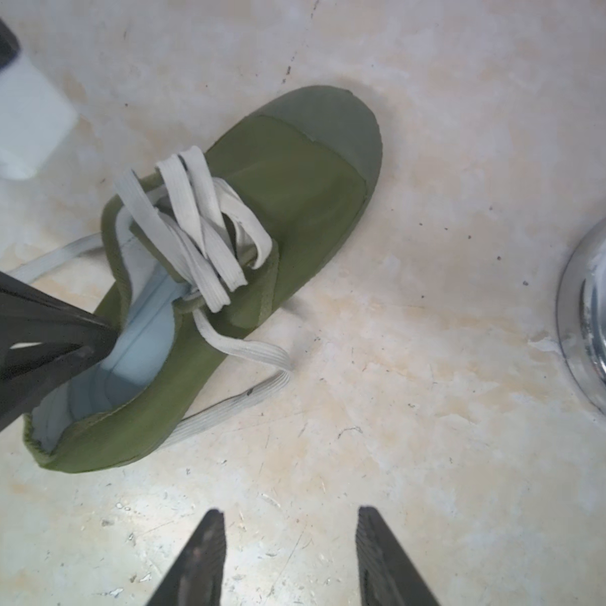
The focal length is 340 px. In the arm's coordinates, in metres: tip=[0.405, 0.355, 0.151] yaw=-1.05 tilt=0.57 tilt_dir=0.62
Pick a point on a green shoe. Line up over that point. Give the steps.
Green shoe: at (256, 213)
Spot straight below the gripper: (307, 419)
Offset right in the picture ~ -0.025 m
Offset up in the picture ~ 0.108 m
Picture right, in the arm's axes = (cos(yaw), sin(yaw)) = (cos(-1.05), sin(-1.05)) = (0.498, -0.867)
Picture up, in the arm's axes = (-sin(yaw), cos(yaw)) = (0.867, 0.498)
Move = offset right * picture right + offset up * picture up = -0.025 * (0.498, -0.867) + 0.108 * (0.867, 0.498) = (0.081, 0.075) m
New position = tip + move = (0.405, 0.355) + (0.081, 0.075) = (0.486, 0.430) m
Distance to move = sqrt(0.081**2 + 0.075**2) = 0.110 m
Lined up already (within 0.02 m)? 0.110 >= 0.02, so no
